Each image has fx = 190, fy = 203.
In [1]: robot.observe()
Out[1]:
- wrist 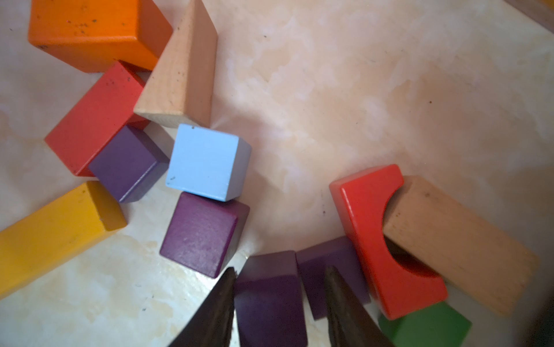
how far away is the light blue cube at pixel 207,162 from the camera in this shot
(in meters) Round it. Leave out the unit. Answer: 0.09
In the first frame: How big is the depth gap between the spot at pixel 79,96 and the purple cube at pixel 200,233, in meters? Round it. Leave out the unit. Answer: 0.04
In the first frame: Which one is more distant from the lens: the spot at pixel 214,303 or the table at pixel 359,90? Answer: table at pixel 359,90
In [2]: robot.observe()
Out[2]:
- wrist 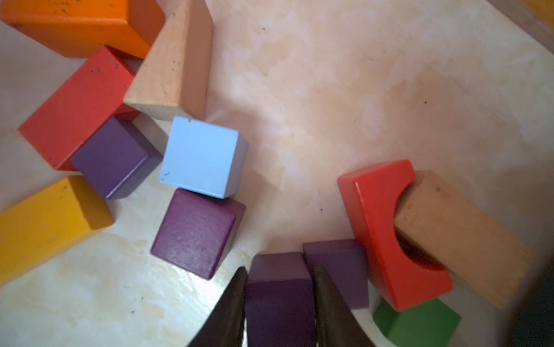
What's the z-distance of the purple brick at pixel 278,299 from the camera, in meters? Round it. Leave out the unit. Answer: 0.08
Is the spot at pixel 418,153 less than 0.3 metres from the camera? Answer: yes
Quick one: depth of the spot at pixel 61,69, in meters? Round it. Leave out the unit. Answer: 0.12
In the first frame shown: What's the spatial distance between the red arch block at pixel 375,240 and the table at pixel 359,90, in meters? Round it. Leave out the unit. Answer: 0.08
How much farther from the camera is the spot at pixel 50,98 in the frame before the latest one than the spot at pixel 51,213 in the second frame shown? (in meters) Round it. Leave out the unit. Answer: 0.03
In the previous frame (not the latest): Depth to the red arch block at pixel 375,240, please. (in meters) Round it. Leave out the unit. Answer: 0.09
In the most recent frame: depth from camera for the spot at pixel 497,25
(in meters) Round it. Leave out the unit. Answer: 0.13
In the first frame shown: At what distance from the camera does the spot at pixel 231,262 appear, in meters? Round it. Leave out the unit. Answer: 0.12
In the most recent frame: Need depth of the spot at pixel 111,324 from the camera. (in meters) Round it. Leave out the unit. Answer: 0.11
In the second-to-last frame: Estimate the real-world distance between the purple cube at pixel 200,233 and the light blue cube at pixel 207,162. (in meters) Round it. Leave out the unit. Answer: 0.03
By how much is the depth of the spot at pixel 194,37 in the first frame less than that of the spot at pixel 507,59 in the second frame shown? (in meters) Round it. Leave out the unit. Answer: 0.03
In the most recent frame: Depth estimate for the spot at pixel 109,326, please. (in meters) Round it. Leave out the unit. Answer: 0.11
